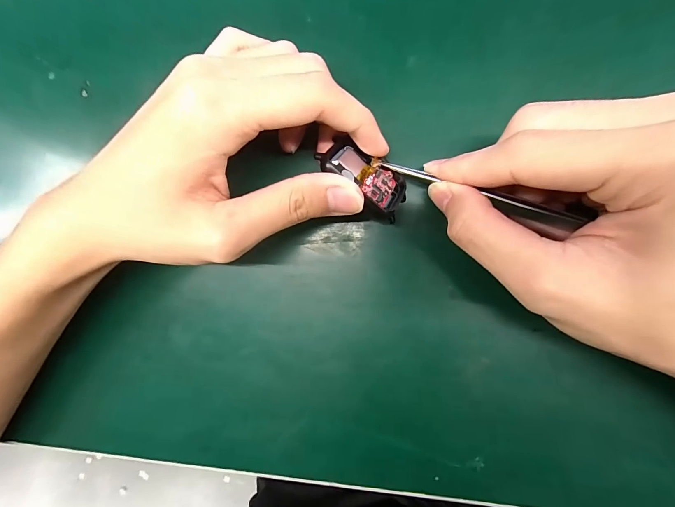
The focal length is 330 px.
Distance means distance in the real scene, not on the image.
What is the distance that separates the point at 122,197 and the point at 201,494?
1.139 metres

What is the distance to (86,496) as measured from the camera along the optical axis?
3.330 ft

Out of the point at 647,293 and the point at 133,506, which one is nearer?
the point at 647,293

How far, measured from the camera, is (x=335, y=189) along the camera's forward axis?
0.477 ft

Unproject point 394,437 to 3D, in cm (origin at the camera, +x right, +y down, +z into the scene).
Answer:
(3.2, 10.3, 18.3)

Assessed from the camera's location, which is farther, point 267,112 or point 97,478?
point 97,478

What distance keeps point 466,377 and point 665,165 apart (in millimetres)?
127

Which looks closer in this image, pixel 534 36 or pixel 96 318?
pixel 534 36

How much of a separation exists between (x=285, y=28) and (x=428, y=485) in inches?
10.62

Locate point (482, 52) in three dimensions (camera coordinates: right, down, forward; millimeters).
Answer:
(78, -108, 176)

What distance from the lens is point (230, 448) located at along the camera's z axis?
199mm

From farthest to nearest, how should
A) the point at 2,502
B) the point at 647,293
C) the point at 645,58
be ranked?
the point at 2,502, the point at 645,58, the point at 647,293

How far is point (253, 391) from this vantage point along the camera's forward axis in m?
0.193

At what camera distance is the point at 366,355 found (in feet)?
0.614

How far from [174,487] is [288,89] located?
124.7 centimetres

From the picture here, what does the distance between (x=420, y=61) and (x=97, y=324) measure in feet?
0.795

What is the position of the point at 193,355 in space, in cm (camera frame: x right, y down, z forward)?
(-8.8, 6.2, 20.0)

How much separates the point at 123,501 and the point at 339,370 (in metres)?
1.249

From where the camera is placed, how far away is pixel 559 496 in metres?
0.172

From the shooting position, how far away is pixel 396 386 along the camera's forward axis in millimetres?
185

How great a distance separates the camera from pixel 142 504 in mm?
994

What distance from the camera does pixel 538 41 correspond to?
0.568 ft

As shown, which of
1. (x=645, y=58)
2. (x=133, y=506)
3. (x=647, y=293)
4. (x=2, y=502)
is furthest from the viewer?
(x=2, y=502)
